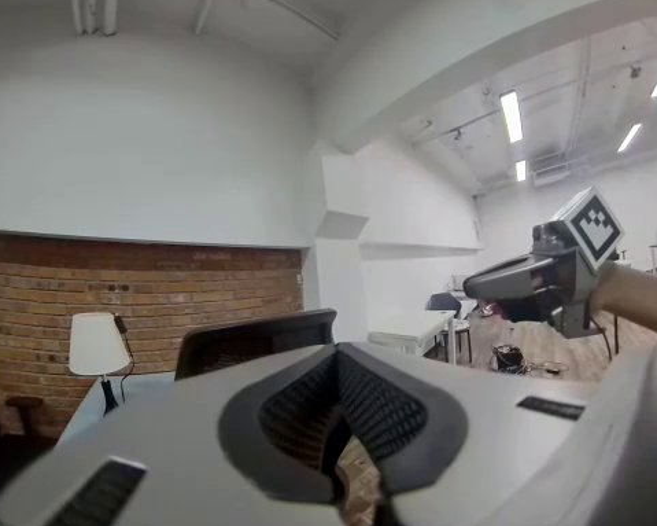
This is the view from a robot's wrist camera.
Q1. Determine the distance from the surface at column 401, row 272 to the surface at column 227, row 132.
A1. ~6.7 feet

Q2. At what distance from the camera does the surface at column 143, row 219 appear?
A2. ~2.4 feet

Q3. Compute the norm of the vector from the surface at column 449, row 154 to the surface at column 335, row 301.
A3. ~11.3 feet

Q4. i need the depth for the surface at column 335, row 301
A4. ~4.4 feet

